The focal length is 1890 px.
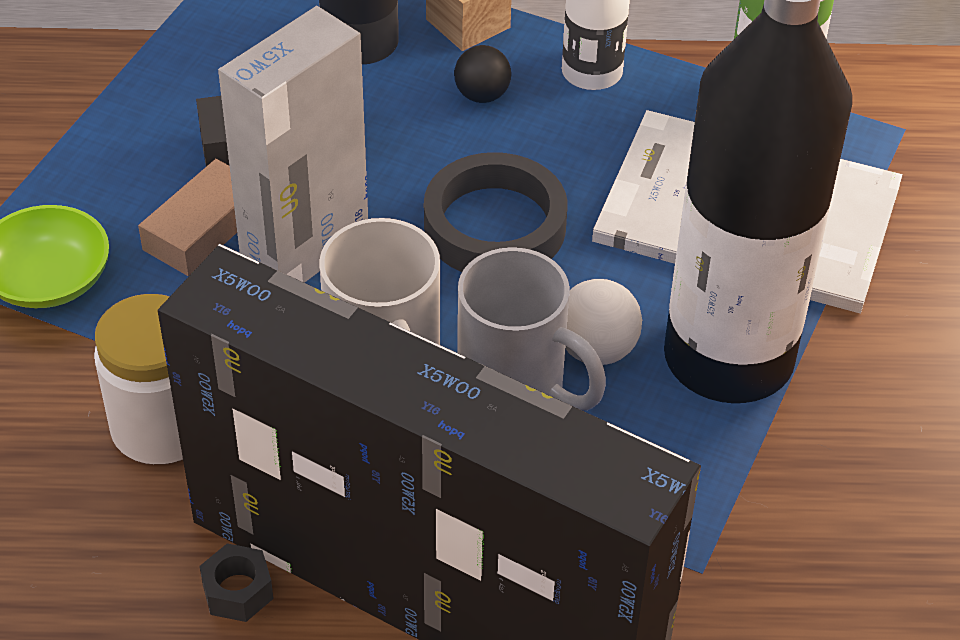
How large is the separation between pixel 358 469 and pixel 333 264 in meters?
0.218

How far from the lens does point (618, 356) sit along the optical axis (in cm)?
123.2

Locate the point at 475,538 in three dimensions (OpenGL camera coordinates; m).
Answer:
(-0.002, -0.116, -1.005)

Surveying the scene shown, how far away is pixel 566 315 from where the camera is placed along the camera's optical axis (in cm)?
117.2

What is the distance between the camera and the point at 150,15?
8.221ft

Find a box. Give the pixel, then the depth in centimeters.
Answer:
[415, 470], 99.1 centimeters

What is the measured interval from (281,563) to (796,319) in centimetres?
35.6

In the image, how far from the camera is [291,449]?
1.044 metres

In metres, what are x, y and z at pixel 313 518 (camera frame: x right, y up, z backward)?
(-0.095, -0.114, -1.084)

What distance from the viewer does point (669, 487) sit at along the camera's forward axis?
0.946 m

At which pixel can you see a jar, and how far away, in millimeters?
(137,380), 1133 millimeters

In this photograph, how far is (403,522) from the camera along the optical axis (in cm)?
103.3

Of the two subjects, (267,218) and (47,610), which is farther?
(267,218)

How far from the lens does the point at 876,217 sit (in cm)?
133.5

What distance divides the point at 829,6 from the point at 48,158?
572 millimetres

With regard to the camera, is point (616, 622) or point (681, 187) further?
point (681, 187)

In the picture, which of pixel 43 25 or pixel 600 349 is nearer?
pixel 600 349

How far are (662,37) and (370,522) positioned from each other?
5.080 ft

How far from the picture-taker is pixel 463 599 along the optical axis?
3.464 ft
